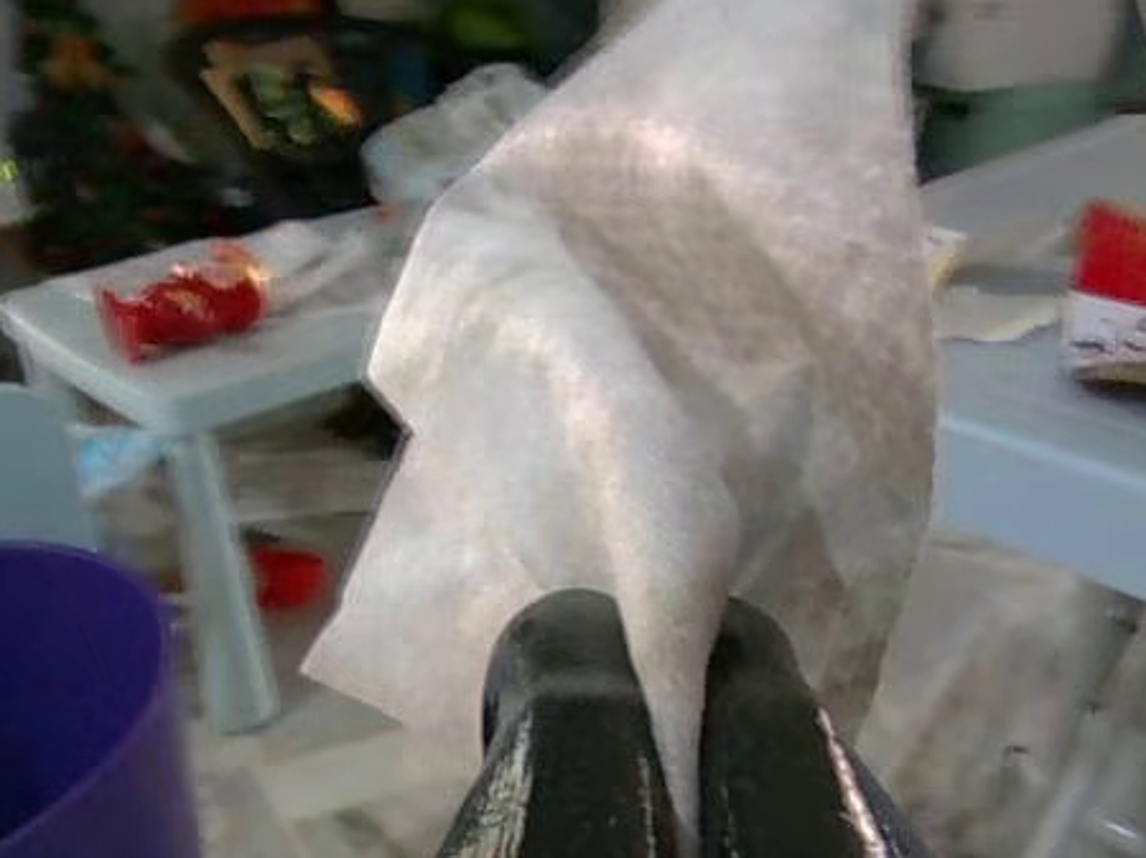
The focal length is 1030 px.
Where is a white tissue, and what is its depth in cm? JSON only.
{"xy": [686, 339], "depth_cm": 11.6}
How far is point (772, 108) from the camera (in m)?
0.12
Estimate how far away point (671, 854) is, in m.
0.06
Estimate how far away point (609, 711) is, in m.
0.07
